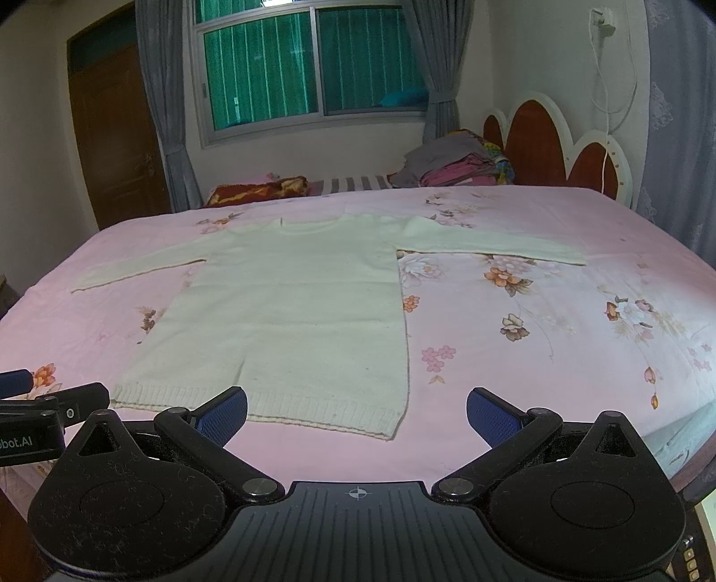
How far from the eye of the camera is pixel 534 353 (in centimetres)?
34.2

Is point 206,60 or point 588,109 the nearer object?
point 588,109

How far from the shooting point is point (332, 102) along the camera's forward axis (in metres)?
1.88

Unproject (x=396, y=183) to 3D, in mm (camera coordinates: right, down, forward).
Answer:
(213, -752, 1865)

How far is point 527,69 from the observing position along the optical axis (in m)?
1.30

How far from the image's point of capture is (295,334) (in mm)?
400

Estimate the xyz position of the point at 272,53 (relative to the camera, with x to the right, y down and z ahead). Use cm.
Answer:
(-57.7, -169.3, 164.8)

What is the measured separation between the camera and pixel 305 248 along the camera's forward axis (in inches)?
23.72

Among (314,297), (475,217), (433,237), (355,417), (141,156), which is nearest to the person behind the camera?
(355,417)

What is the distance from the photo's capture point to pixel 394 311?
0.42 meters

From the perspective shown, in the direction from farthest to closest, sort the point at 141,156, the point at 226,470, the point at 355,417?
1. the point at 141,156
2. the point at 355,417
3. the point at 226,470

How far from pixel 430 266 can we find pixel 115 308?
1.835 ft

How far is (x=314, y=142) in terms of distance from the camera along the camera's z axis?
198.1 cm

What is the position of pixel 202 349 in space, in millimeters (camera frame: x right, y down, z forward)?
(-199, 49, 385)

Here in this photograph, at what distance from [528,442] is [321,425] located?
0.24 meters

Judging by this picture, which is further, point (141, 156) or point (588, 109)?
point (141, 156)

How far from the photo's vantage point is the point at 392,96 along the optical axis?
1877mm

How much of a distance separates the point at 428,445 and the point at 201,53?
2522 mm

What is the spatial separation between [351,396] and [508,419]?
0.763 feet

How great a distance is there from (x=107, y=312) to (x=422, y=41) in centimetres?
214.8

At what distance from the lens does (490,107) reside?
1809mm

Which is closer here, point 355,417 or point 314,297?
point 355,417

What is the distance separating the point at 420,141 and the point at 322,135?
64.9 centimetres
